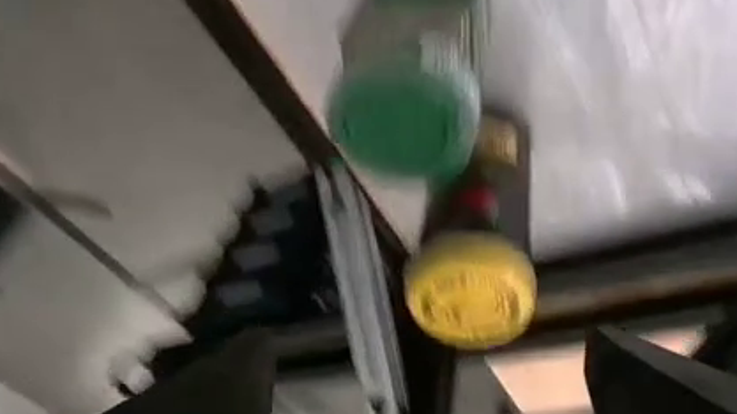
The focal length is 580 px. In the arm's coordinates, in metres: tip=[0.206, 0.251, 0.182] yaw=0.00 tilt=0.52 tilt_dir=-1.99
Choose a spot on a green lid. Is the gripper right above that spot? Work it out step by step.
Green lid: pixel (400, 110)
Going straight down, the gripper lands at: (489, 85)
Gap right in the image ≈ -0.024 m
Gap up in the image ≈ -0.004 m
Image right, in the arm's axes = (cos(yaw), sin(yaw)) = (cos(0.00), sin(0.00)) = (1.000, 0.000)
Image up, in the arm's axes = (-sin(yaw), cos(yaw)) = (0.000, 1.000)
Move = gap right × image right + gap up × image up = -0.024 × (1.000, 0.000) + (-0.004) × (0.000, 1.000) = (-0.024, -0.004) m
New position = tip + move = (0.206, 0.251) + (-0.024, -0.004) = (0.182, 0.247) m
Distance to move = √((-0.024)² + (-0.004)²) = 0.024 m
Lined up (within 0.02 m)? 0.024 ≥ 0.02, so no
